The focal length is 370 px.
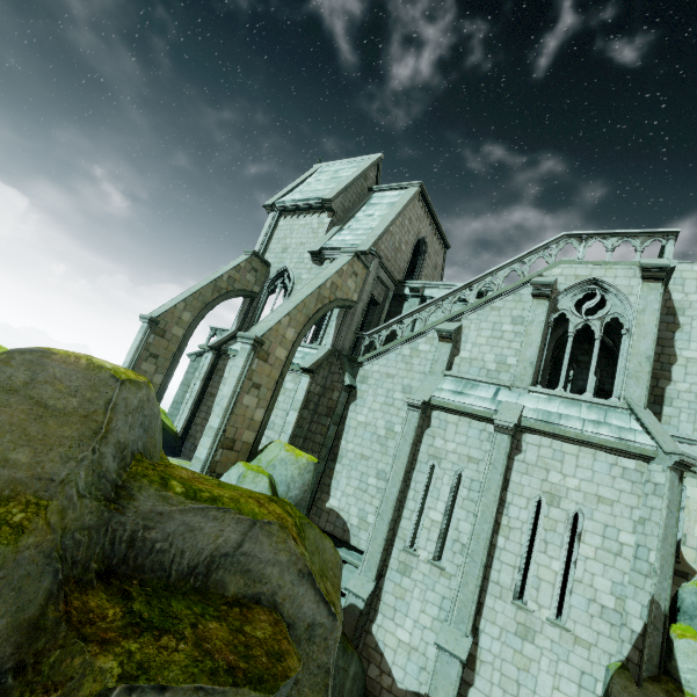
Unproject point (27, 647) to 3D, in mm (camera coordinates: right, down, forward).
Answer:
(-3208, 2984, 3674)

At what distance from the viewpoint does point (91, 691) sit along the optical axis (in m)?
3.46

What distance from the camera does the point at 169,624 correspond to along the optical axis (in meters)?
4.49

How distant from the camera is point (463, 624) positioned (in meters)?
10.5

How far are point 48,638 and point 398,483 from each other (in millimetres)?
10403

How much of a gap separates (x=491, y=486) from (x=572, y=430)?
2.98m

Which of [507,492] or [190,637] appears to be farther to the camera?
[507,492]

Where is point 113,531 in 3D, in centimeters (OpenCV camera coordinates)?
(-321, 250, 504)

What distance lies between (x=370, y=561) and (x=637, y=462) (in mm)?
8591

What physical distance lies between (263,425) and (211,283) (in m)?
9.04

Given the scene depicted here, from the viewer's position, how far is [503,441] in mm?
11771

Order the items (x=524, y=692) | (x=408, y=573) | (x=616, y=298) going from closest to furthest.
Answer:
(x=524, y=692) → (x=408, y=573) → (x=616, y=298)

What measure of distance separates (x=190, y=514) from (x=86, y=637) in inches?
71.9

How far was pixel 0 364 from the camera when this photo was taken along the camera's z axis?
5.00 metres

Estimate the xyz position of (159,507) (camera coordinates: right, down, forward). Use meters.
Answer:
(-2.76, 2.32, 5.39)

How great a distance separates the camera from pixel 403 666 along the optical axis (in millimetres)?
11104

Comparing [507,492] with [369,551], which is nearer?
[507,492]

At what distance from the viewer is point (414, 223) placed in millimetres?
22253

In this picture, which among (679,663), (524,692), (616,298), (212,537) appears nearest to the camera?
(212,537)

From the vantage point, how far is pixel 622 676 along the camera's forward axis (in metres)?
8.80

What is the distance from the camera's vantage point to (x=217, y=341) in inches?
799

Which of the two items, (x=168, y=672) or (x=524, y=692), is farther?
(x=524, y=692)

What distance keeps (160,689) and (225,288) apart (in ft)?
59.7
